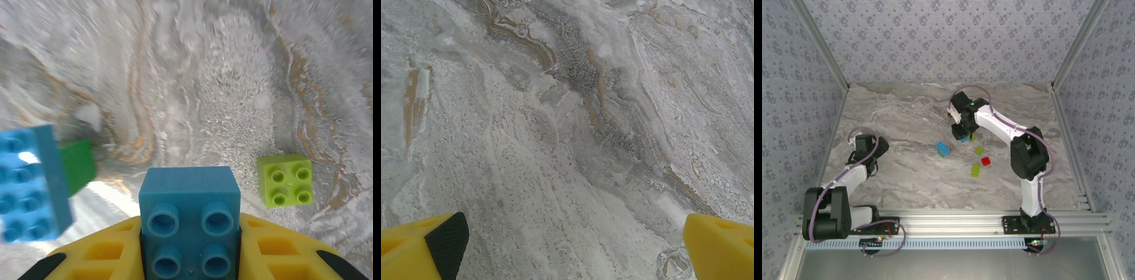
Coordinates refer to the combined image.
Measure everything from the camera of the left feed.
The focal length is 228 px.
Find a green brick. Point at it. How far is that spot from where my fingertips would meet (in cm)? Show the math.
Where the fingertips would meet: at (190, 226), depth ≈ 9.3 cm
Green brick: at (78, 166), depth ≈ 15.6 cm
Ahead = object depth - fingertip depth = 15.6 - 9.3 = 6.3 cm
Right of the fingertips ≈ -7.6 cm
Down from the fingertips ≈ -1.7 cm
Distance = √(ahead² + right² + down²) = √(6.3² + (-7.6)² + (-1.7)²) = 10.0 cm
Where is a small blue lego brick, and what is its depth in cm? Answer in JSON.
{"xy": [189, 192], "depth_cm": 7.0}
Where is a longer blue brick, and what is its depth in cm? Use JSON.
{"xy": [29, 187], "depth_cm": 11.9}
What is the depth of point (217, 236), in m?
0.074
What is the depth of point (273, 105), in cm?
16.3
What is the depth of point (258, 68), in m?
0.159
